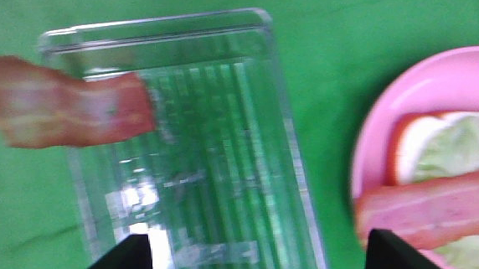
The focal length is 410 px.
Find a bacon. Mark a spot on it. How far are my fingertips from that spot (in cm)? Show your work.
Where the fingertips would meet: pixel (257, 260), depth ≈ 12.1 cm
Bacon: pixel (433, 212), depth ≈ 28.3 cm
Forward = object depth - fingertip depth = 28.3 - 12.1 = 16.2 cm
Right of the fingertips ≈ 12.0 cm
Down from the fingertips ≈ 1.0 cm
Distance = √(forward² + right² + down²) = √(16.2² + 12.0² + 1.0²) = 20.2 cm
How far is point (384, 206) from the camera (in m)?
0.278
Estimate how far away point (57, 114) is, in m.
0.218
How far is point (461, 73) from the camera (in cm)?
30.8
